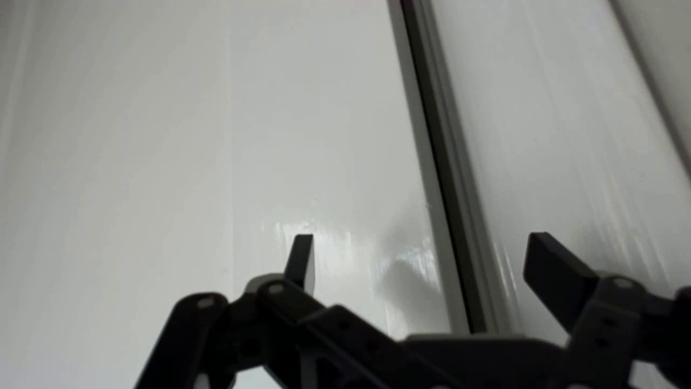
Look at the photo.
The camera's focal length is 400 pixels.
- The point at (x=195, y=58) or the door panel located at (x=324, y=135), which one's closer?
- Between the door panel located at (x=324, y=135) and the point at (x=195, y=58), the one closer to the camera is the door panel located at (x=324, y=135).
- Could you estimate how far the point at (x=489, y=257) is from the camera (cm)?
- From the lens, the point at (x=489, y=257) is about 20.1 cm away.
- How far is the point at (x=584, y=233) from me, looking through this camera (cm)?
- The camera is separated from the point at (x=584, y=233) by 18.0 cm.
- closest to cam between the point at (x=625, y=179) and the point at (x=203, y=310)?
- In this photo, of the point at (x=625, y=179) and the point at (x=203, y=310), the one closer to the camera is the point at (x=203, y=310).
- what is distance of the point at (x=60, y=82) to the camera
Give it in cm.
- In camera coordinates, the point at (x=60, y=82) has a depth of 48.2 cm.
- How much distance separates the camera from the point at (x=299, y=39) (cm)?
- The depth of the point at (x=299, y=39) is 28.7 cm.
- In the actual world, the point at (x=625, y=179) is how far from the door panel located at (x=324, y=135) (cm)?
- The Euclidean distance from the point at (x=625, y=179) to the door panel located at (x=324, y=135) measures 16.2 cm.
- what's the real distance the point at (x=195, y=58) to the point at (x=60, y=82)
Give it in cm.
- As the crow flies, the point at (x=195, y=58) to the point at (x=60, y=82) is 25.4 cm.
